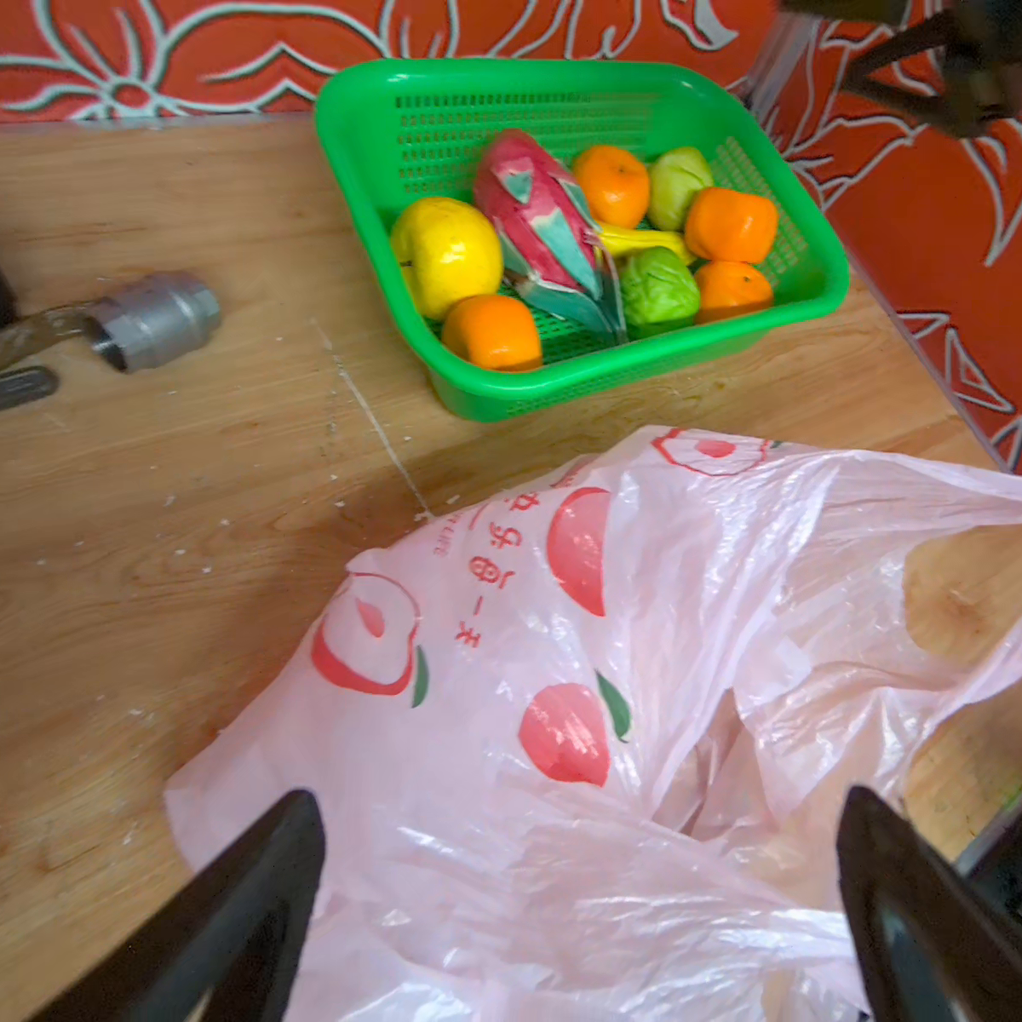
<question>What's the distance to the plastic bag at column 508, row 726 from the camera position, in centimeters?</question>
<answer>Approx. 26.0 centimeters.</answer>
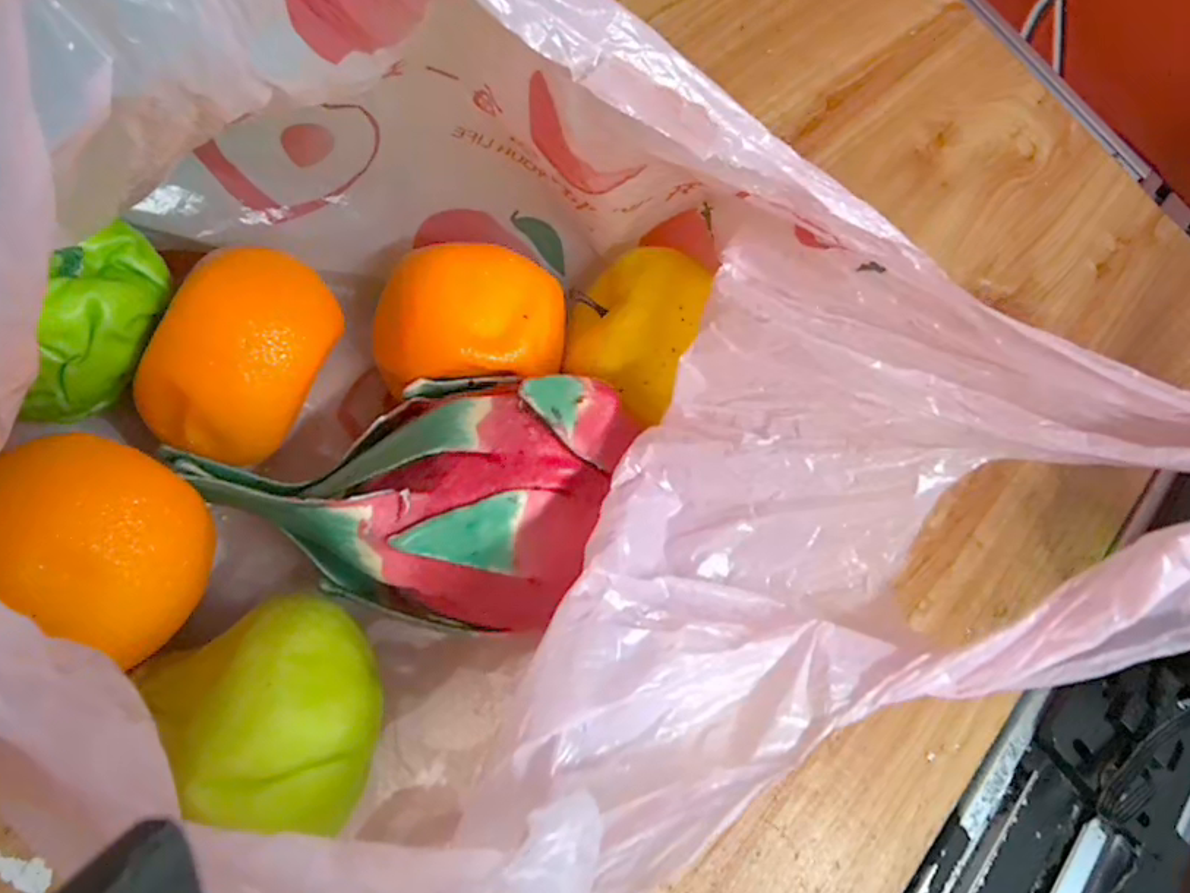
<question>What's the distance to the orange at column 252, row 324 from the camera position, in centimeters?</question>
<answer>Approx. 35.1 centimeters.</answer>
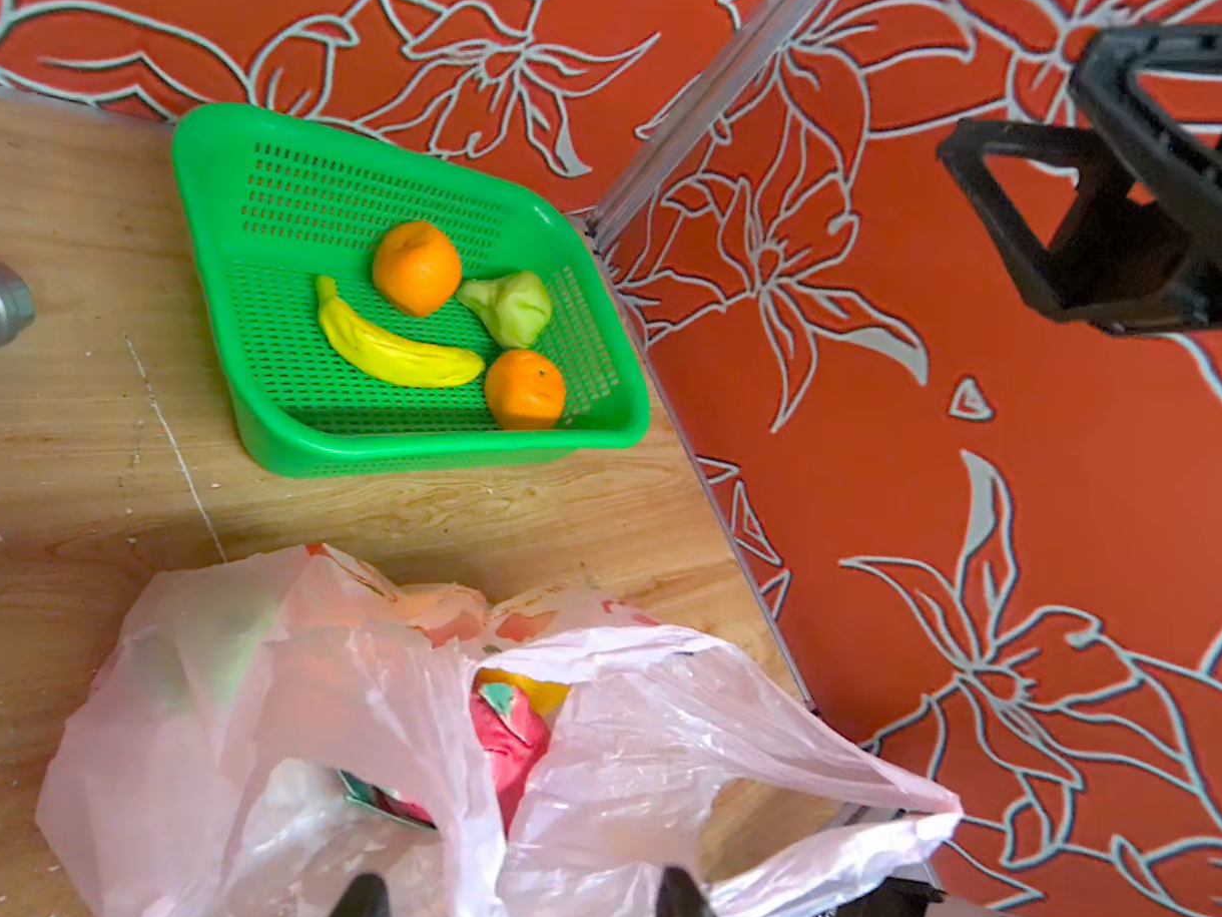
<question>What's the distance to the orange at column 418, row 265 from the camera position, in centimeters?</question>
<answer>Approx. 58.4 centimeters.</answer>
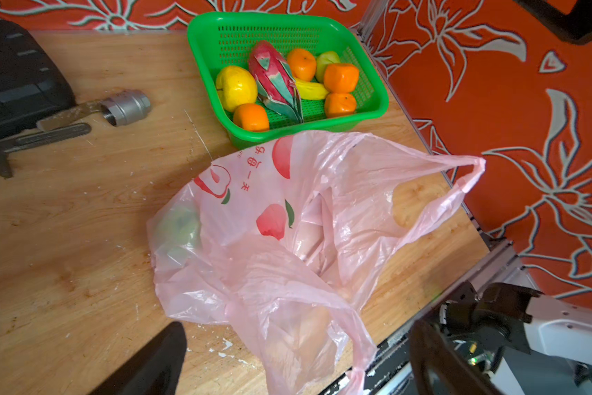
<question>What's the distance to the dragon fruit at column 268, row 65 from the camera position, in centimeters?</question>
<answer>Approx. 44.5 centimeters.</answer>
